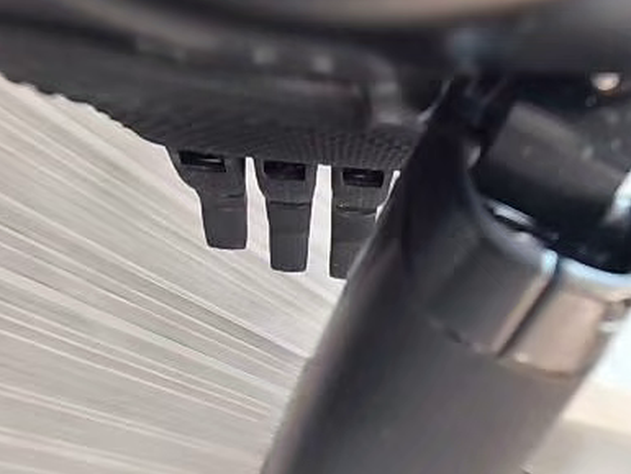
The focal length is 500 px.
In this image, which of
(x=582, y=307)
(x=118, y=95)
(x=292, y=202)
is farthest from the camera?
(x=292, y=202)

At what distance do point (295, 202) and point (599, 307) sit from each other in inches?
3.77

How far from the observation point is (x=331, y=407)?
0.228 feet

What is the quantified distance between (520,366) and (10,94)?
0.713 meters

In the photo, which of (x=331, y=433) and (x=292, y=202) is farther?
(x=292, y=202)

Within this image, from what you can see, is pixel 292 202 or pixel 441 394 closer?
pixel 441 394

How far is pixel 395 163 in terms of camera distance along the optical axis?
0.269 feet

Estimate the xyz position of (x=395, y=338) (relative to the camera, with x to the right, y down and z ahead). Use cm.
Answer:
(1.0, 1.3, 6.2)

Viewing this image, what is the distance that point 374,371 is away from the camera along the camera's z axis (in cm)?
6.4

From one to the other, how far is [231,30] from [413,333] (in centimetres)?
3.9

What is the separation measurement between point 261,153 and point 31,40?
0.037 m

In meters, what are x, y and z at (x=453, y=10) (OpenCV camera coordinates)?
(0.013, -0.021, 0.048)

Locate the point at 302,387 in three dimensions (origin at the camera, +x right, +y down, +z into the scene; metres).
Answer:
(-0.002, 0.024, 0.079)

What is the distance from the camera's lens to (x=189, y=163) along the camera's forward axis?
0.381 ft

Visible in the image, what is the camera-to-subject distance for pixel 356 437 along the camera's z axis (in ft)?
0.218

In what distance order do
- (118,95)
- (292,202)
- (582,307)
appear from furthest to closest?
(292,202), (118,95), (582,307)

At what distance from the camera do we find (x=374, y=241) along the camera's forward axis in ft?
0.219

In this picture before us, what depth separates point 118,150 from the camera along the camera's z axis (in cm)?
70.1

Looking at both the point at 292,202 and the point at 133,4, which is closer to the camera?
the point at 133,4

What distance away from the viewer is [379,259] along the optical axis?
0.065m

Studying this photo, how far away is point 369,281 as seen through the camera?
2.59 inches

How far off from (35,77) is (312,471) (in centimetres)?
6.4

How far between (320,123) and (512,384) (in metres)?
0.042
